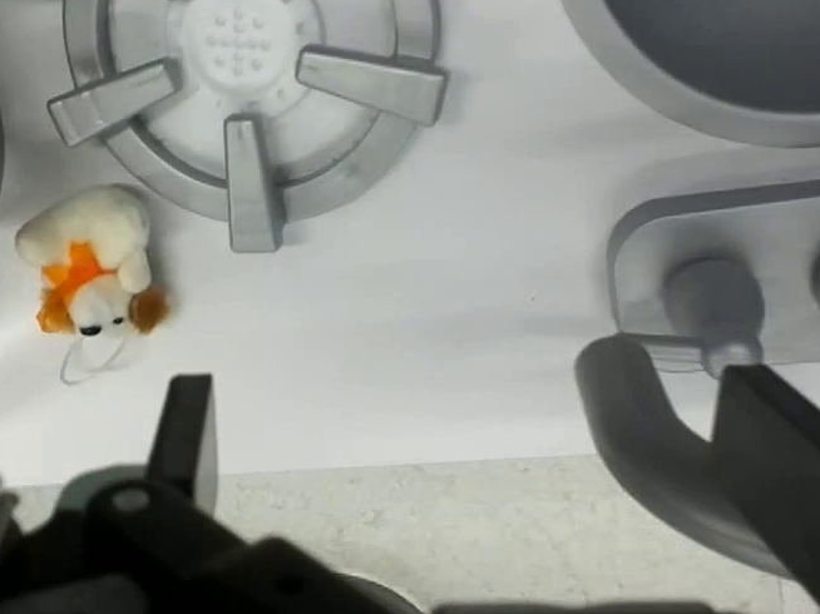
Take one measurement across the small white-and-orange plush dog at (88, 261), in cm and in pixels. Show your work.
Real span ≈ 5.1 cm
Edge pixels: (75, 196), (103, 330)
Span in the image = √((103 - 75)² + (330 - 196)²) = 137 px
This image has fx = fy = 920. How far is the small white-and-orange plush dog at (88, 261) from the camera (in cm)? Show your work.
Depth = focal length × real span / span in the image = 920 × 5.1 / 137 = 34.2 cm
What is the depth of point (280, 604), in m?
0.088
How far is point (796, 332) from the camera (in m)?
0.300
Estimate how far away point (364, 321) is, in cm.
35.0
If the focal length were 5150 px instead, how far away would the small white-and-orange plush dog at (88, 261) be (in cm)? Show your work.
Depth = focal length × real span / span in the image = 5150 × 5.1 / 137 = 191.7 cm
